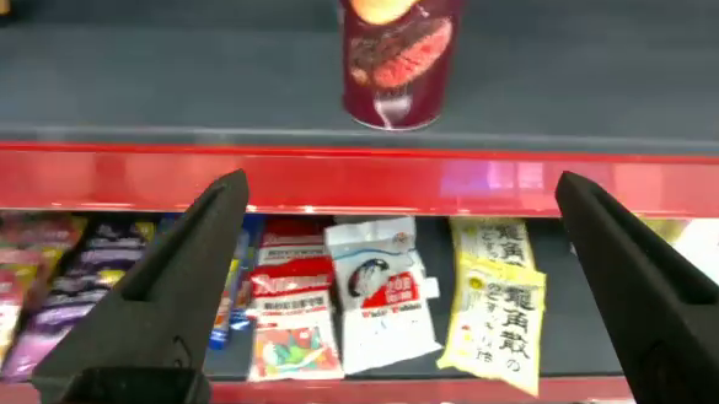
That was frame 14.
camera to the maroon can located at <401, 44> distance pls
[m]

0.193 m.

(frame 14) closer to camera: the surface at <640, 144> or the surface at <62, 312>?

The surface at <640, 144>.

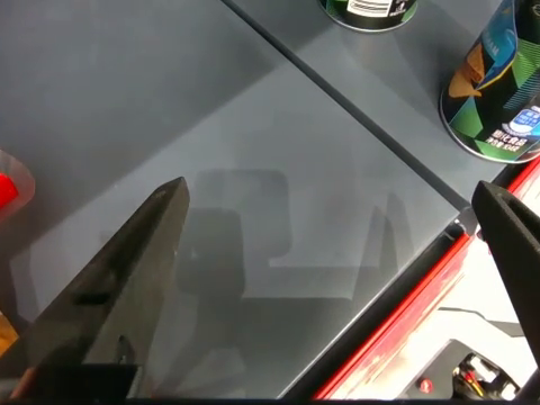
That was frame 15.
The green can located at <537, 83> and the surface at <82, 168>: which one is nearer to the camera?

The green can located at <537, 83>.

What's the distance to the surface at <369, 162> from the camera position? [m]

0.198 m.

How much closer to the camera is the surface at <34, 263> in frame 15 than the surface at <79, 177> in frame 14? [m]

0.046 m.

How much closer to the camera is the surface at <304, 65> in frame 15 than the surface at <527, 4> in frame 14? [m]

0.183 m.

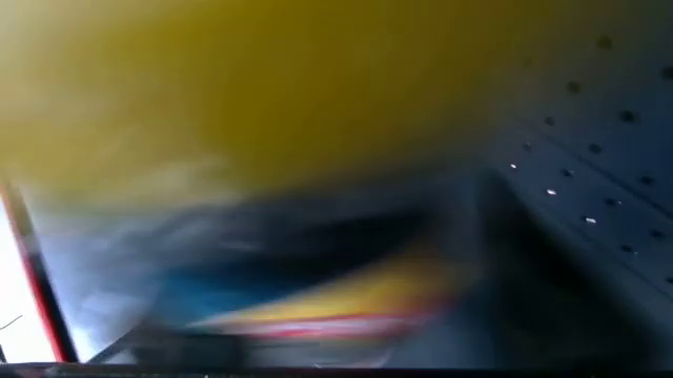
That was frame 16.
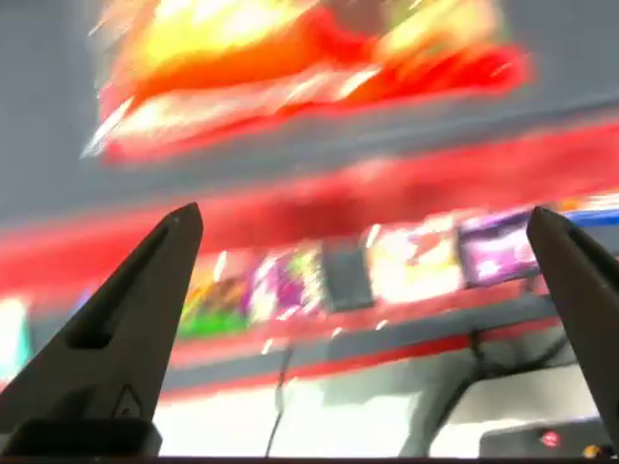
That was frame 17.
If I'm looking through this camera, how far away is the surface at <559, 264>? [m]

0.110 m.

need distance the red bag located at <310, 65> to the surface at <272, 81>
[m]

0.016 m.

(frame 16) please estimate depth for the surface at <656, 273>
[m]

0.186 m.

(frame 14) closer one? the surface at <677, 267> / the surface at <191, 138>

The surface at <677, 267>.

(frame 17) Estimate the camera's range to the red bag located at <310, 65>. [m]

0.162 m.

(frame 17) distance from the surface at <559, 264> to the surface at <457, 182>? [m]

0.071 m.

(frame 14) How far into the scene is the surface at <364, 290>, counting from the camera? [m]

0.597 m.

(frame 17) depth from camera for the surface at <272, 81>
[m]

0.166 m.

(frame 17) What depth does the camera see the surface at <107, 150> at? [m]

0.190 m.

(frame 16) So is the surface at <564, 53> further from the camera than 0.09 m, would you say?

Yes.

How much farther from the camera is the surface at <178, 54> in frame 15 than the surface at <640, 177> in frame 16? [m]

0.065 m.

